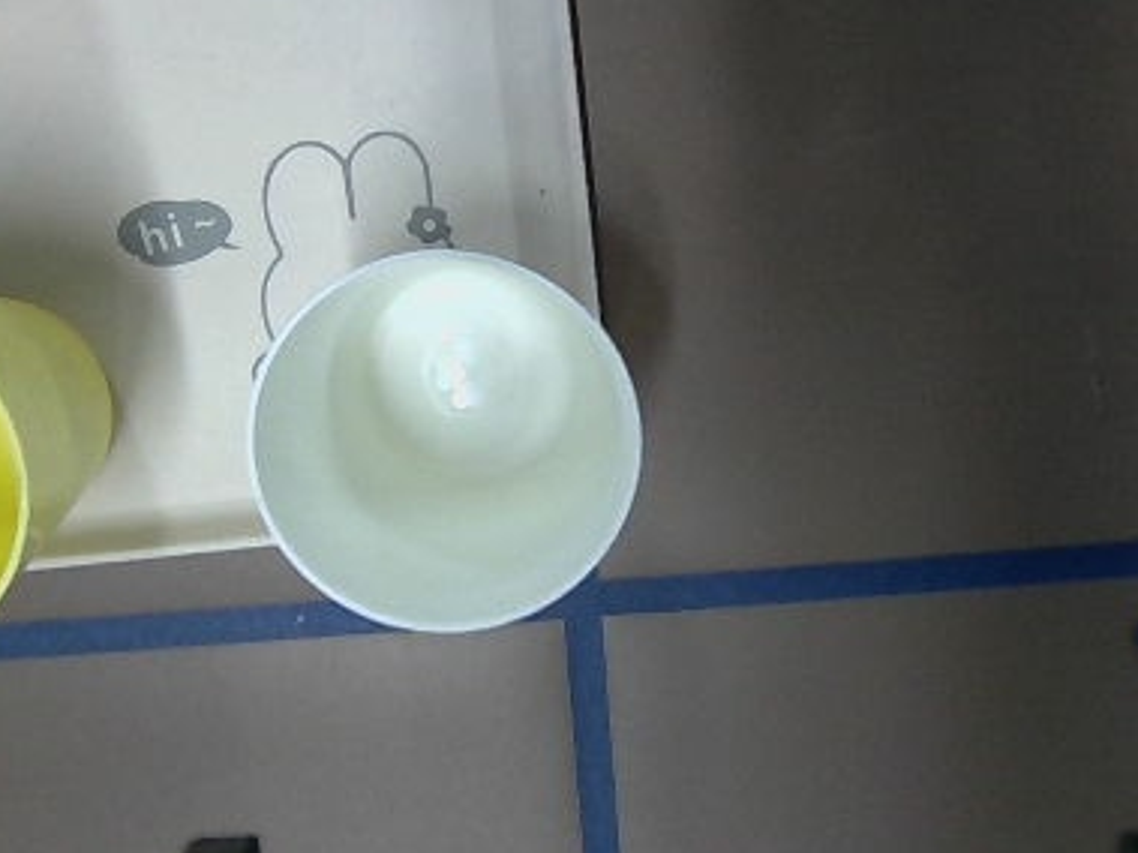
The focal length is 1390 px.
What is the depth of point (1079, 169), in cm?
35.0
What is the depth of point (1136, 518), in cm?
36.6
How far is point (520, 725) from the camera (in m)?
0.37
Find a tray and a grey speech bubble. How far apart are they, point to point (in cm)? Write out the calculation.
Tray: at (262, 58), depth ≈ 34.1 cm
Grey speech bubble: at (169, 235), depth ≈ 34.8 cm
Offset in the image plane ≈ 4.9 cm
Depth offset = 34.8 − 34.1 = 0.7 cm
Total distance = √(offset in the image plane² + depth offset²) = √(4.9² + 0.7²) = 4.9 cm
